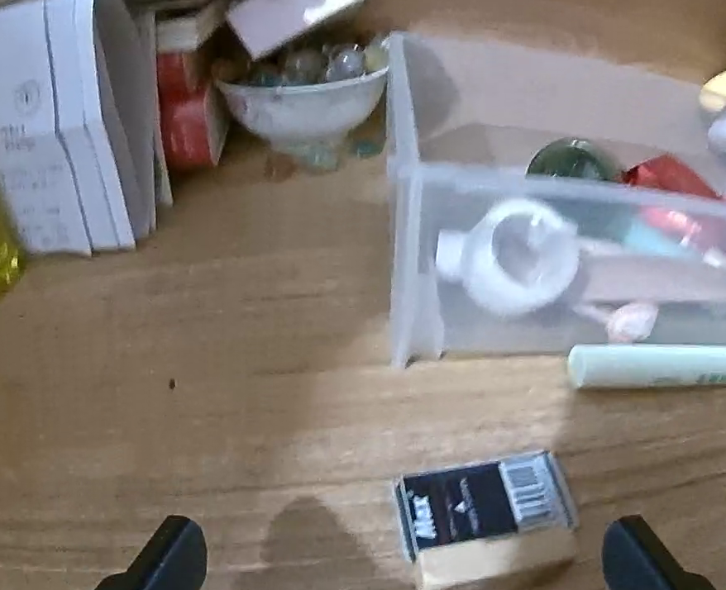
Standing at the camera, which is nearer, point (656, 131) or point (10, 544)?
point (10, 544)

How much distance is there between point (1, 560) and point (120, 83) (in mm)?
199

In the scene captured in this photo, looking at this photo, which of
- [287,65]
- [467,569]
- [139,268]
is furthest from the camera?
[287,65]

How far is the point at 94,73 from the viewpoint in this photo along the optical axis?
0.566 ft

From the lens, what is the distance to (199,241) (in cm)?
24.0

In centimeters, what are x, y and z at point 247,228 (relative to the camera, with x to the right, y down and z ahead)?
(-5.7, -3.4, 24.6)

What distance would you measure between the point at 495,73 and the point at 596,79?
0.191 feet

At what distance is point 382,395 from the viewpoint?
169 mm

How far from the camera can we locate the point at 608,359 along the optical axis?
16.3 cm

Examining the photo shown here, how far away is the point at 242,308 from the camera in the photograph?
20.3 cm

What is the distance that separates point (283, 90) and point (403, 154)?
144 millimetres

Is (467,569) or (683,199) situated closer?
(467,569)

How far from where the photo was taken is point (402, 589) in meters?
0.119

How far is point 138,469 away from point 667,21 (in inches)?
18.00

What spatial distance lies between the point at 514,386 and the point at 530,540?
0.236 feet

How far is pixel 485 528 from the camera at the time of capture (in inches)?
4.90

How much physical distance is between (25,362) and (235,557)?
0.443 feet

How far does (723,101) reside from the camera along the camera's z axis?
244mm

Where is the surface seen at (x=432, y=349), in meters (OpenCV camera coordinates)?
(0.024, 0.019, 0.177)

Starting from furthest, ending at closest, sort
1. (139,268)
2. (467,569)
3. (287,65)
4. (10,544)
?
(287,65), (139,268), (10,544), (467,569)

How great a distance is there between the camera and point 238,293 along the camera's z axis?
210mm

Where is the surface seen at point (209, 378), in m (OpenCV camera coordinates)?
(-0.056, 0.029, 0.177)

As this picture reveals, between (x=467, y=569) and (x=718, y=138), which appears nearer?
(x=467, y=569)
